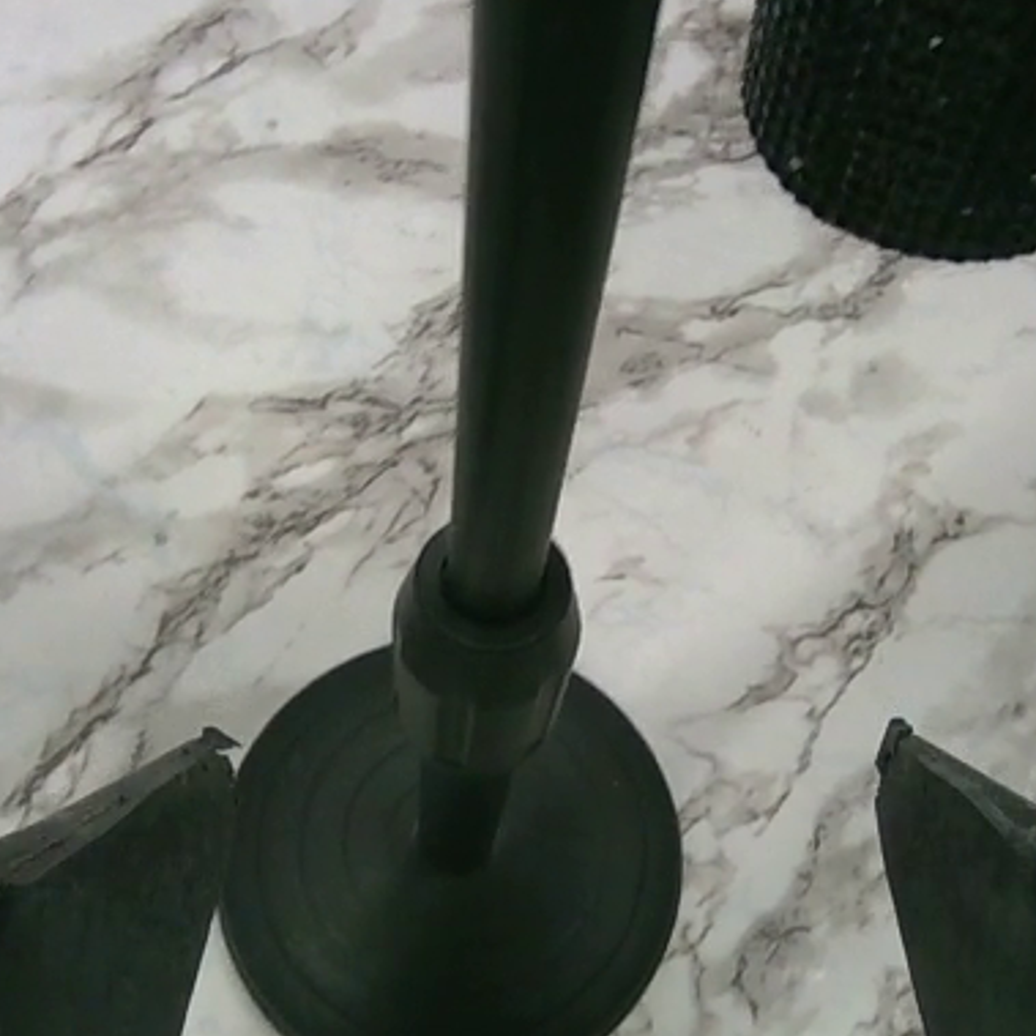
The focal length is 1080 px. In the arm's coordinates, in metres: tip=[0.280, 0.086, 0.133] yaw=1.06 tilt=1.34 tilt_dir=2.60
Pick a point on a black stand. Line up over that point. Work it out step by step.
Black stand: at (455, 881)
Where the gripper would land: (519, 926)
Offset right in the image ~ -0.015 m
Offset up in the image ~ 0.009 m
Image right, in the arm's axes = (cos(yaw), sin(yaw)) = (cos(1.06), sin(1.06)) = (0.489, 0.872)
Image up, in the arm's axes = (-sin(yaw), cos(yaw)) = (-0.872, 0.489)
Move = offset right * image right + offset up * image up = -0.015 * (0.489, 0.872) + 0.009 * (-0.872, 0.489) = (-0.015, -0.009) m
Goal = tip + move = (0.280, 0.086) + (-0.015, -0.009) = (0.265, 0.077) m
Length of the move = sqrt((-0.015)**2 + (-0.009)**2) = 0.017 m
Lined up before the move (within 0.02 m)? 0.017 < 0.02, so yes
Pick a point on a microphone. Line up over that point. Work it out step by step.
Microphone: at (952, 113)
Where the gripper would land: (519, 926)
Offset right in the image ~ 0.024 m
Offset up in the image ~ 0.023 m
Image right, in the arm's axes = (cos(yaw), sin(yaw)) = (cos(1.06), sin(1.06)) = (0.489, 0.872)
Image up, in the arm's axes = (-sin(yaw), cos(yaw)) = (-0.872, 0.489)
Move = offset right * image right + offset up * image up = 0.024 * (0.489, 0.872) + 0.023 * (-0.872, 0.489) = (-0.008, 0.032) m
Goal = tip + move = (0.280, 0.086) + (-0.008, 0.032) = (0.272, 0.118) m
Length of the move = sqrt((-0.008)**2 + 0.032**2) = 0.033 m
Lined up before the move (within 0.02 m)? 0.033 >= 0.02, so no
